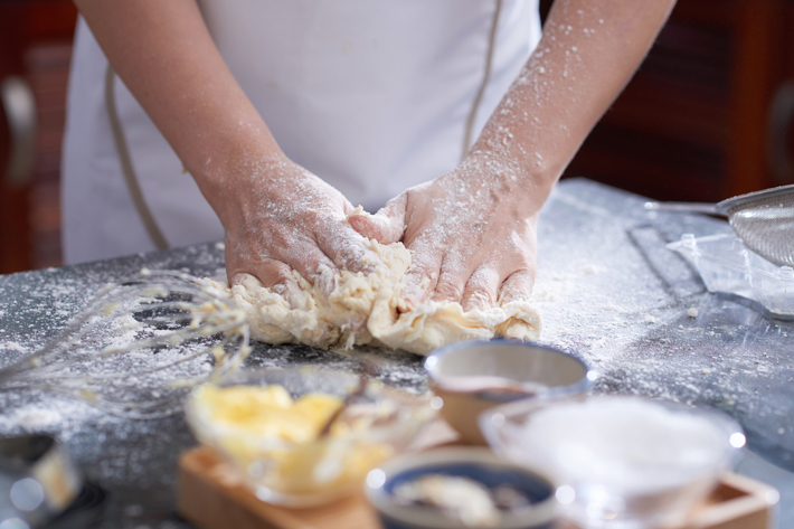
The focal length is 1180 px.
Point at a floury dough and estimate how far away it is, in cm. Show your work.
Location: (372, 312)
Edge pixels: (211, 285), (540, 321)
Size in the image = sqrt((540 - 211)^2 + (321 - 285)^2) = 331 px
Physical size ≈ 26.5 cm
Distance from the camera = focal length * physical size / size in the image = 1180 * 26.5 / 331 = 94.5 cm
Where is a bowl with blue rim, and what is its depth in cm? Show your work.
Location: (501, 379)
Edge pixels: (432, 388), (593, 370)
Size in the image = sqrt((593 - 432)^2 + (388 - 370)^2) = 162 px
Physical size ≈ 10.5 cm
Distance from the camera = focal length * physical size / size in the image = 1180 * 10.5 / 162 = 76.5 cm
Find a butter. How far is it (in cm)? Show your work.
Location: (289, 438)
Edge pixels: (197, 407), (376, 465)
Size in the image = sqrt((376 - 197)^2 + (465 - 407)^2) = 188 px
Physical size ≈ 10.6 cm
Distance from the camera = focal length * physical size / size in the image = 1180 * 10.6 / 188 = 66.5 cm
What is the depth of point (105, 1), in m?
1.13
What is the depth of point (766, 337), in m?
0.99
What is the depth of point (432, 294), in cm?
99.3
